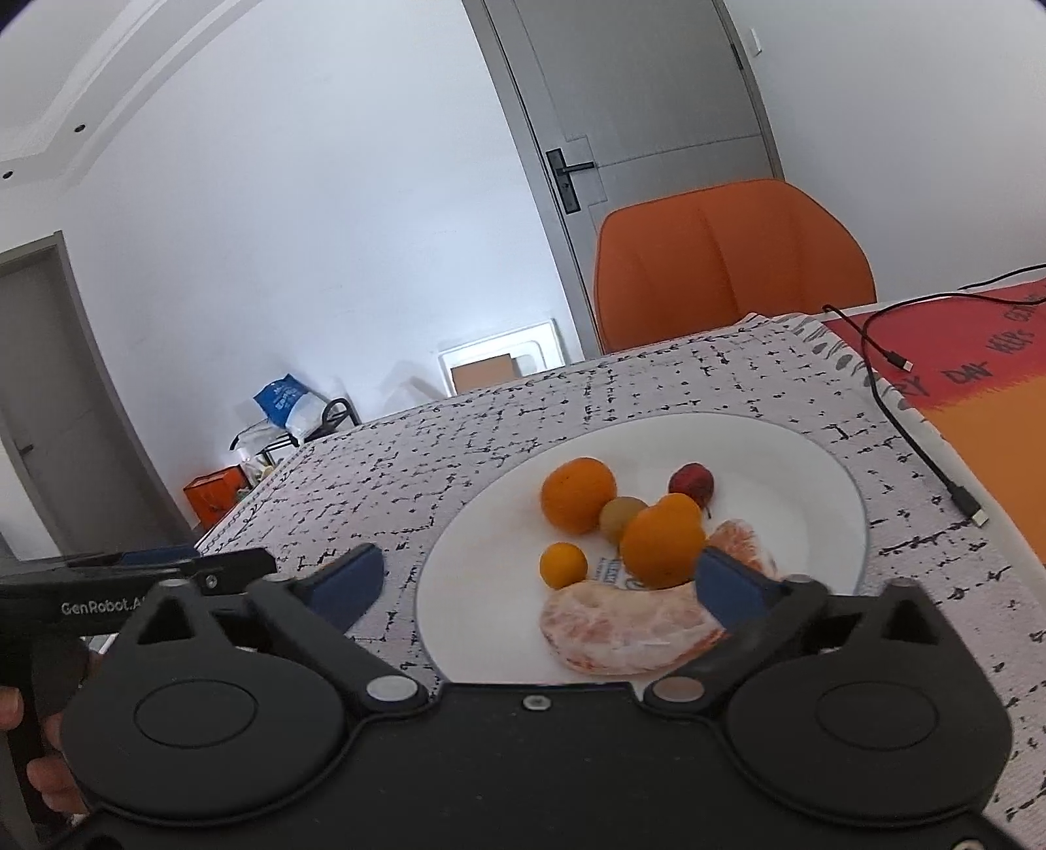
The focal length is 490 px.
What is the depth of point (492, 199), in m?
1.572
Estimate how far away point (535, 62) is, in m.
1.323
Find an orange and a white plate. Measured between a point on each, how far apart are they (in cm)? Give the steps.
Orange: at (582, 485), depth: about 25.3 cm
White plate: at (481, 588), depth: about 23.1 cm
Offset in the image plane: about 7.1 cm
Depth offset = 25.3 - 23.1 = 2.2 cm
Straight-line distance = sqrt(offset in the image plane^2 + depth offset^2) = sqrt(7.1^2 + 2.2^2) = 7.4 cm
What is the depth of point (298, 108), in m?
1.441
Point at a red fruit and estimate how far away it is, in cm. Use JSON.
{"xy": [691, 479], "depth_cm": 24.3}
